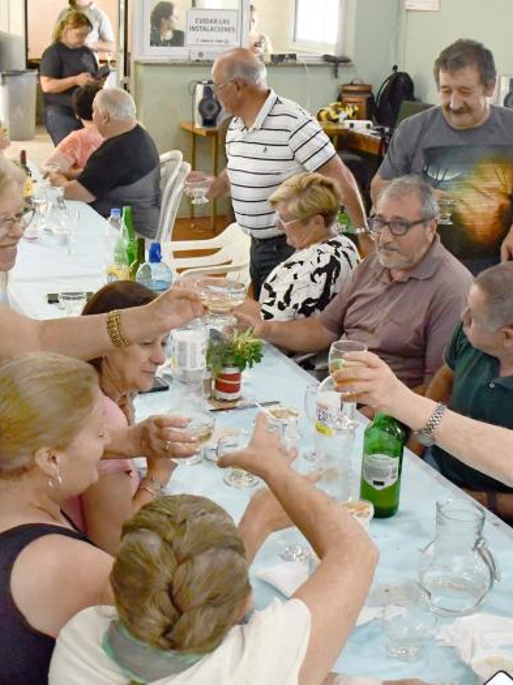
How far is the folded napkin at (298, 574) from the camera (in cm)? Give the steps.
Edge pixels: (259, 568), (377, 615)
True span ≈ 24.0 cm
Span in pixels = √((377 − 259)² + (615 − 568)²) = 127 px
Focal length ≈ 1050 px
Depth = focal length × true span / span in pixels = 1050 × 24.0 / 127 = 198.4 cm
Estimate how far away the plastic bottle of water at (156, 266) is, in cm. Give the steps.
Edge pixels: (154, 240), (154, 292)
True span ≈ 18.9 cm
Span in pixels = 292 − 240 = 52 px
Depth = focal length × true span / span in pixels = 1050 × 18.9 / 52 = 381.6 cm
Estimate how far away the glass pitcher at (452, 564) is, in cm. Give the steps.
Edge pixels: (457, 498), (457, 617)
True span ≈ 22.1 cm
Span in pixels = 617 − 498 = 119 px
Depth = focal length × true span / span in pixels = 1050 × 22.1 / 119 = 195.0 cm
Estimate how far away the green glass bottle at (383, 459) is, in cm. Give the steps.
Edge pixels: (387, 416), (376, 518)
True span ≈ 22.2 cm
Span in pixels = √((387 − 376)² + (518 − 416)²) = 103 px
Depth = focal length × true span / span in pixels = 1050 × 22.2 / 103 = 226.3 cm
